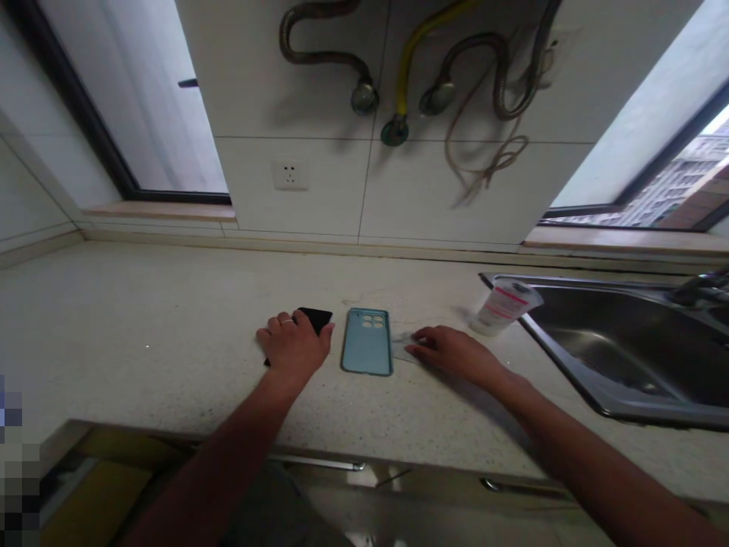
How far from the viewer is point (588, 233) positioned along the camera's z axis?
78.0cm

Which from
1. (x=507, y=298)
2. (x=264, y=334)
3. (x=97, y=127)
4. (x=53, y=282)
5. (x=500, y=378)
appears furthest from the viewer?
(x=97, y=127)

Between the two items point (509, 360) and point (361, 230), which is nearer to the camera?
point (509, 360)

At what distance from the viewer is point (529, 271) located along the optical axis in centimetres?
76.6

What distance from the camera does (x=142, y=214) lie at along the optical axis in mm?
642

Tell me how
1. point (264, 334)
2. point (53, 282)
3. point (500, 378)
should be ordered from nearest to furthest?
point (500, 378), point (264, 334), point (53, 282)

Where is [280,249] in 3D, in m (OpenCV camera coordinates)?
(-0.271, -0.104, 0.721)

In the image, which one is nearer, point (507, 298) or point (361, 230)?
point (507, 298)

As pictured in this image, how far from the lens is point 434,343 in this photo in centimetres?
38.1

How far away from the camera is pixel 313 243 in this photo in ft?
2.342

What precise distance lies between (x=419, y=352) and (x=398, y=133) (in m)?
0.527

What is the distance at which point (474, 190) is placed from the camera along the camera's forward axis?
0.620 meters

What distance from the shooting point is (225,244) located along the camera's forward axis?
70.9cm

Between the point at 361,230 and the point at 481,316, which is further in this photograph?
the point at 361,230

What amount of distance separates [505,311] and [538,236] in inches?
18.27

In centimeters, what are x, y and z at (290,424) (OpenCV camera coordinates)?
(-9.4, 25.0, 28.3)

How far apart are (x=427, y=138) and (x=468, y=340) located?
537mm

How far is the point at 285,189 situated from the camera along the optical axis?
590mm

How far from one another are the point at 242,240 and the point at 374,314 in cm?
52.1

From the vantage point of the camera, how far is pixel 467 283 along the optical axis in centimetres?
64.6

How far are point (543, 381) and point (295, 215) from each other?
680 millimetres

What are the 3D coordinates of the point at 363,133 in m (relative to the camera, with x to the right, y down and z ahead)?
(-0.007, -0.400, 0.517)

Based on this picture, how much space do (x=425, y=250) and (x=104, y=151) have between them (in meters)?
1.099
